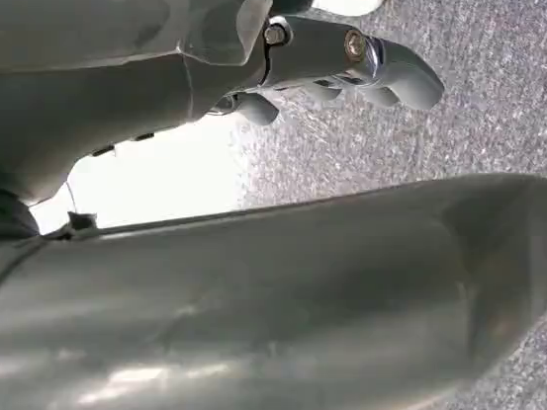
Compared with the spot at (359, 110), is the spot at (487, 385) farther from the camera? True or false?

False.

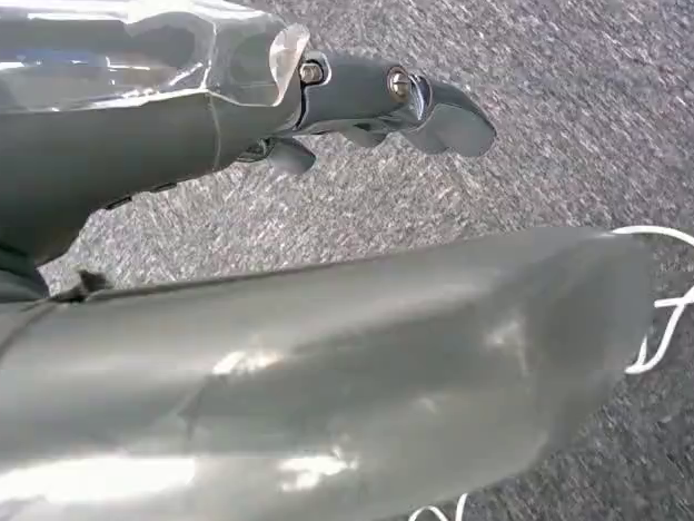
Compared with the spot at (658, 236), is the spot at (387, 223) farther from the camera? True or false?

True.

